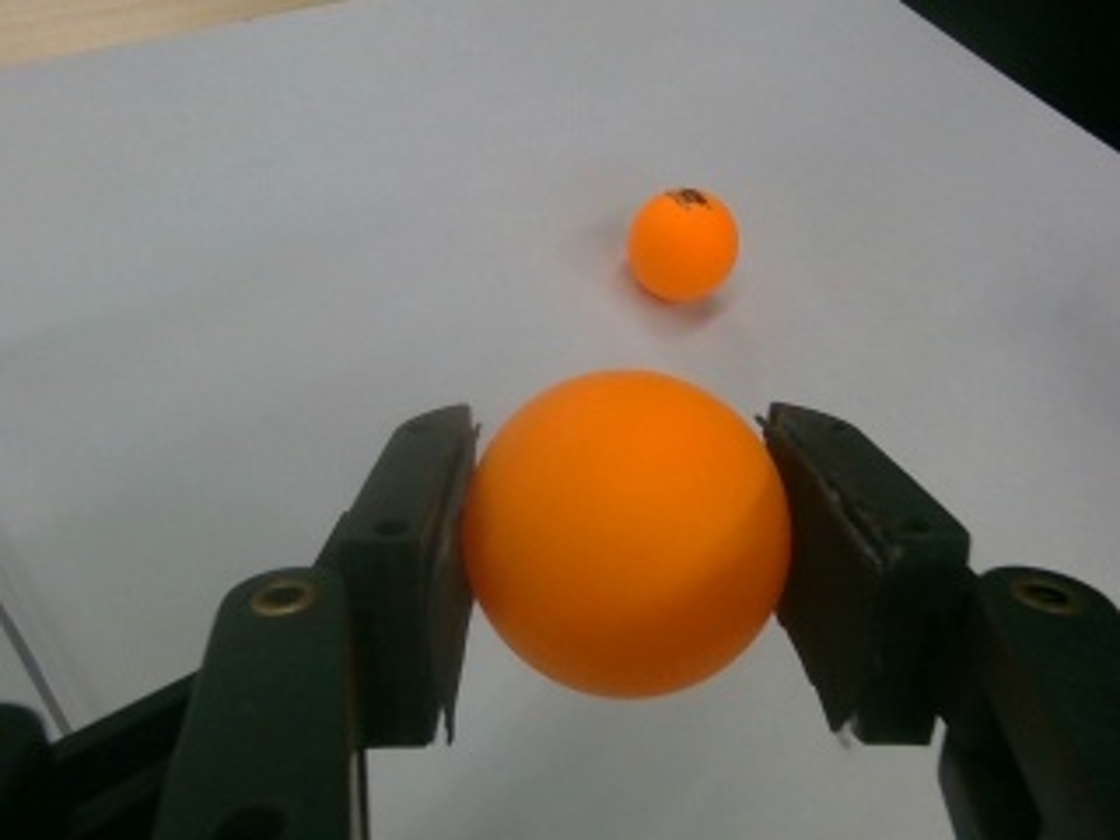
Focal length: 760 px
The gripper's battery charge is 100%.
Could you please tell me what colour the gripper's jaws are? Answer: The gripper's jaws are a very dark colour, close to black.
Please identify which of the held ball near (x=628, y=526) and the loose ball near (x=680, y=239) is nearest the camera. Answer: The nearer one is the held ball.
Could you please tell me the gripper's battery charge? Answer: The gripper's battery charge is 100%.
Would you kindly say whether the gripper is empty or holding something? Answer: Holding something
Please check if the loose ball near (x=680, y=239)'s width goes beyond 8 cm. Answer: no
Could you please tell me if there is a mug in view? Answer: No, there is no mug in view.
